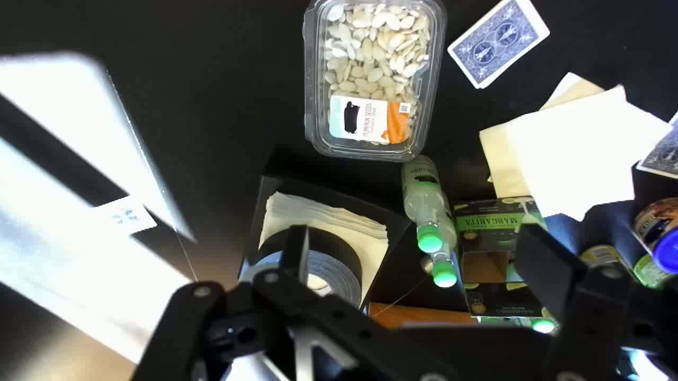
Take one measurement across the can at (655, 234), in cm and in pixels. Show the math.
Physical size ≈ 8.7 cm
Endpoints: (655, 201), (655, 264)
Apparent size = 264 - 201 = 63 px
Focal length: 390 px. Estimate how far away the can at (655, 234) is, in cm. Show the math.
Distance from the camera = focal length × physical size / apparent size = 390 × 8.7 / 63 = 53.9 cm
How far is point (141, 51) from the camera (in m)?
0.49
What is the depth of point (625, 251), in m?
0.60
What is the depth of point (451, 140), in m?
0.52
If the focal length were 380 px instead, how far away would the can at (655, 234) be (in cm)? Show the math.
Distance from the camera = focal length × physical size / apparent size = 380 × 8.7 / 63 = 52.5 cm
